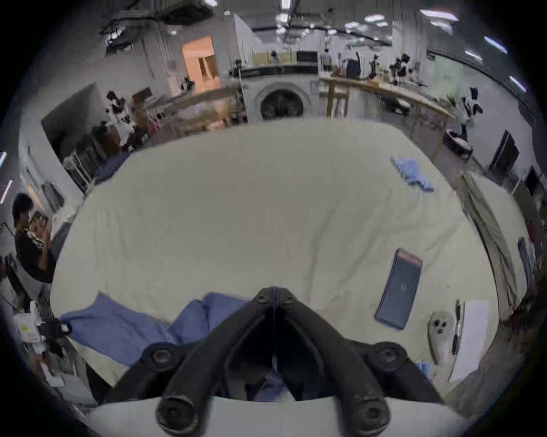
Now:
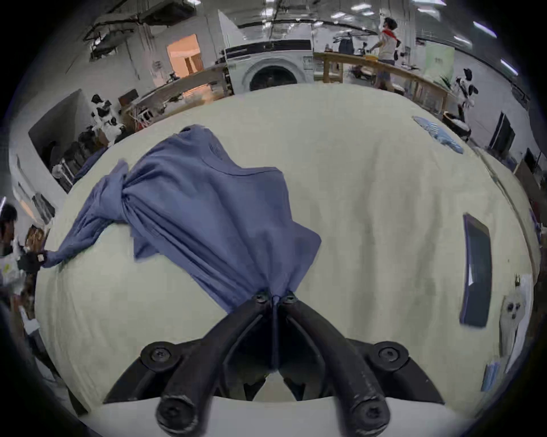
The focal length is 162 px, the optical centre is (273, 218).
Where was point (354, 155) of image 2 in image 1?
[322, 206]
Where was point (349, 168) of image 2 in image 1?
[316, 216]
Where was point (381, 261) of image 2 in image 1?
[319, 271]
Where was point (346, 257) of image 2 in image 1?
[301, 267]
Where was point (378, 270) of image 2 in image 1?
[316, 275]
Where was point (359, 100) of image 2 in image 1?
[347, 142]
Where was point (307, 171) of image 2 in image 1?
[290, 217]
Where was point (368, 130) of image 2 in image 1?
[341, 181]
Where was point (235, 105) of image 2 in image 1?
[248, 140]
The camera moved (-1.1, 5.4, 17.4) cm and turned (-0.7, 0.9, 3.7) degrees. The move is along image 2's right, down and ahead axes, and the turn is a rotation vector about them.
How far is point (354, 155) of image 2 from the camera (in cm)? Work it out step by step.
Same point in image 1: (322, 206)
Lens distortion: too large to triangulate
Depth by eye: about 21.5 cm
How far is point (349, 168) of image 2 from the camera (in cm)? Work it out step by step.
Same point in image 1: (316, 216)
Lens distortion: too large to triangulate
Depth by eye: about 20.0 cm
